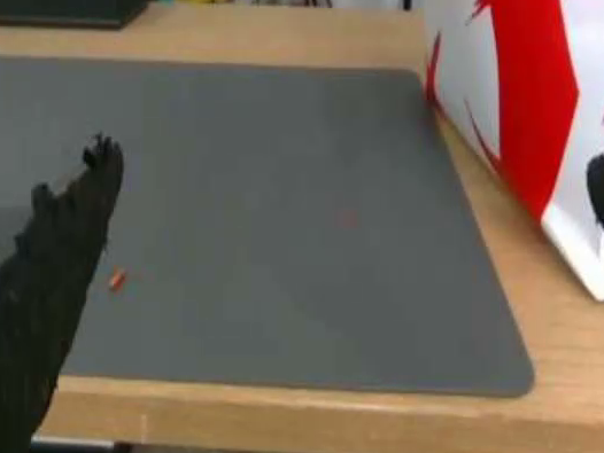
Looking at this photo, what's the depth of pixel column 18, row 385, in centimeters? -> Approximately 8.5 cm
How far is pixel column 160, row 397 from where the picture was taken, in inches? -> Approximately 10.0 in
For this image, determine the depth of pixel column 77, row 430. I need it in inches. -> Approximately 10.3 in
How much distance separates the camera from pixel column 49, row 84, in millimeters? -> Approximately 542 mm
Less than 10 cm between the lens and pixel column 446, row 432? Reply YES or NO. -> NO
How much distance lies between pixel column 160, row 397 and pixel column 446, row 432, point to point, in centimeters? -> Approximately 12.8 cm
